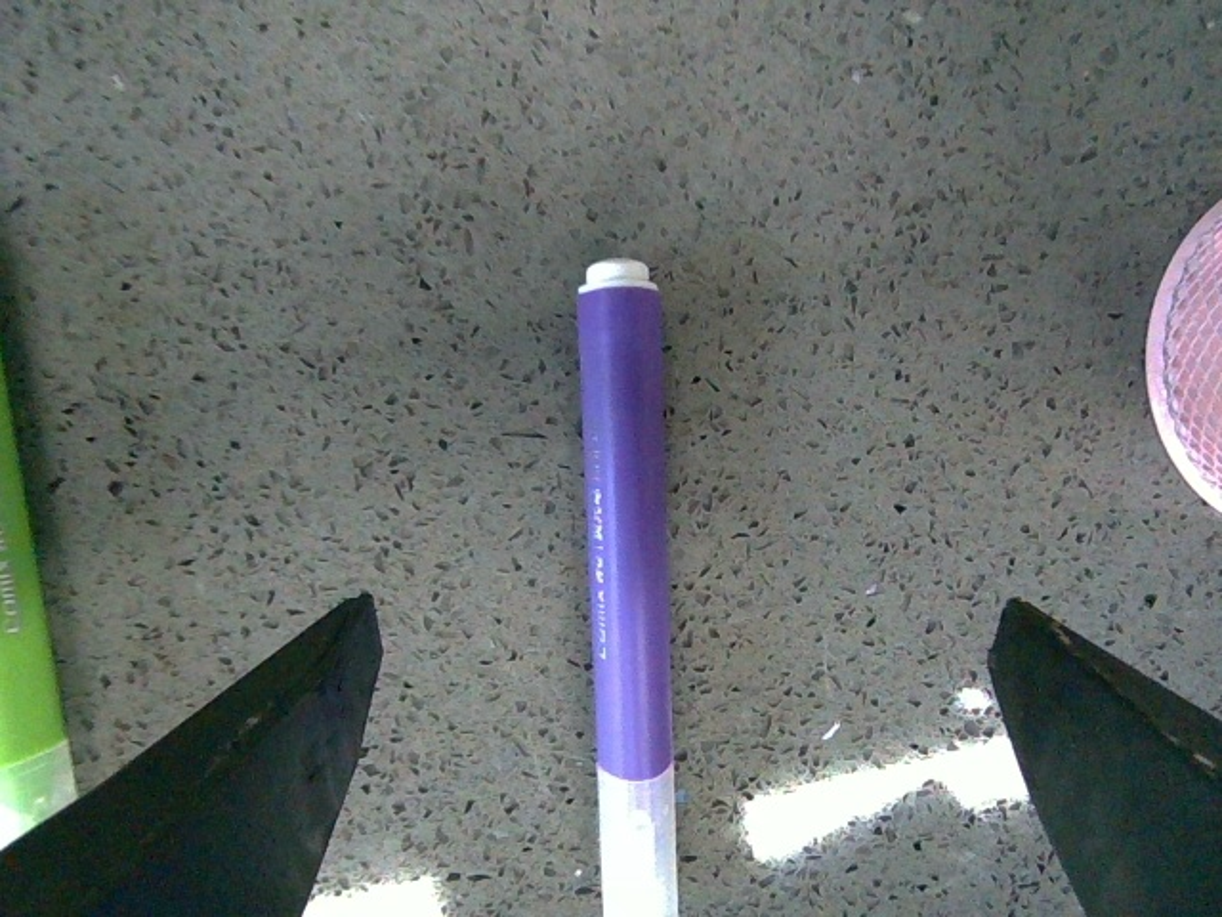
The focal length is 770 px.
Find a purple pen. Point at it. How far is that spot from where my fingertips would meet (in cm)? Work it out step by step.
Where the fingertips would meet: pixel (677, 630), depth: about 10.2 cm
Purple pen: pixel (629, 554), depth: about 14.8 cm
Forward = object depth - fingertip depth = 14.8 - 10.2 = 4.6 cm
Right of the fingertips: about -0.5 cm
Down from the fingertips: about -0.5 cm
Distance = sqrt(forward^2 + right^2 + down^2) = sqrt(4.6^2 + (-0.5)^2 + (-0.5)^2) = 4.7 cm
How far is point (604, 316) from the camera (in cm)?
14.2
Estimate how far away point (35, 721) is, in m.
0.14
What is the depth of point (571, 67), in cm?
15.1
